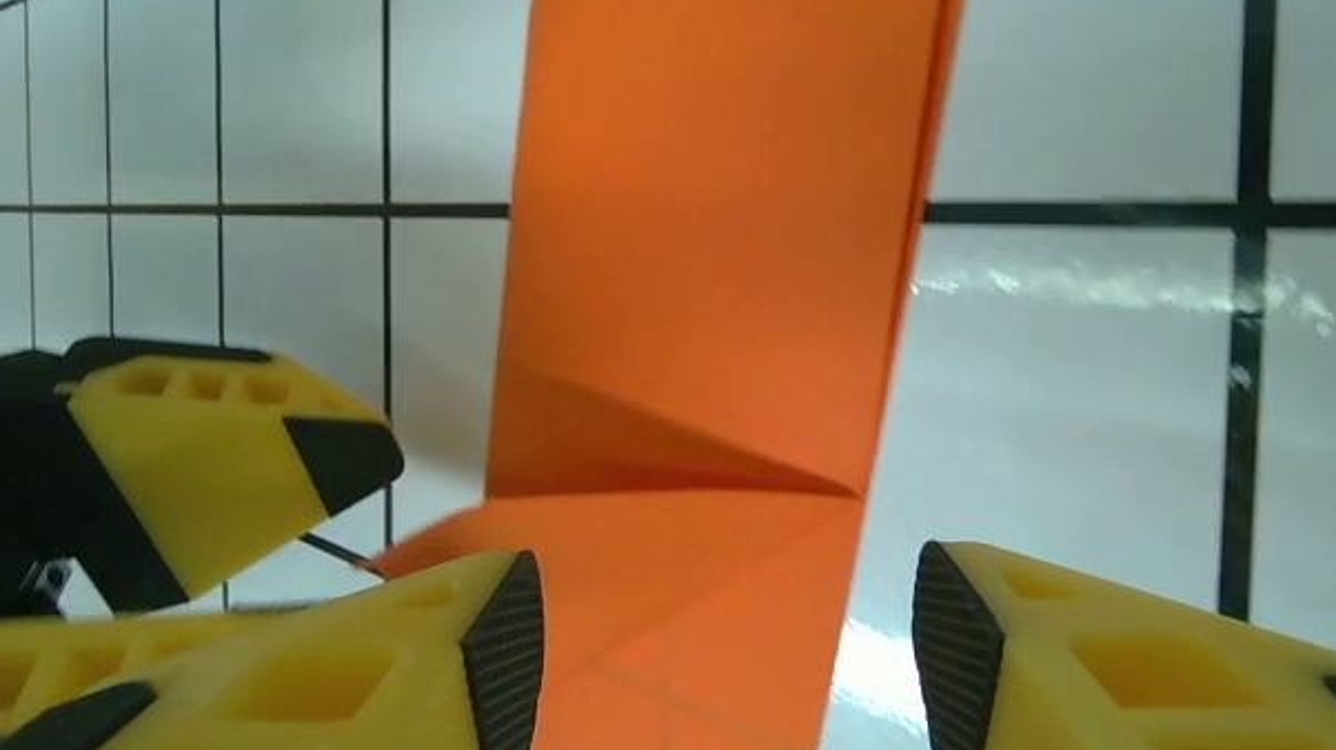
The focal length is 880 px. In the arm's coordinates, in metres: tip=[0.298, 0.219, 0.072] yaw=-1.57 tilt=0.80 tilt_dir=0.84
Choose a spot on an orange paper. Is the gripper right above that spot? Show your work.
Orange paper: pixel (737, 76)
Going straight down, the gripper lands at: (957, 487)
Error right in the picture ≈ -0.039 m
Error up in the picture ≈ 0.073 m
Picture right, in the arm's axes = (cos(yaw), sin(yaw)) = (cos(-1.57), sin(-1.57)) = (0.001, -1.000)
Picture up, in the arm's axes = (-sin(yaw), cos(yaw)) = (1.000, 0.001)
Move = error right × picture right + error up × picture up = -0.039 × (0.001, -1.000) + 0.073 × (1.000, 0.001) = (0.073, 0.039) m
Goal = tip + move = (0.298, 0.219) + (0.073, 0.039) = (0.371, 0.258) m
Distance to move = √(0.073² + 0.039²) = 0.083 m
Lined up (within 0.02 m)? 0.083 ≥ 0.02, so no
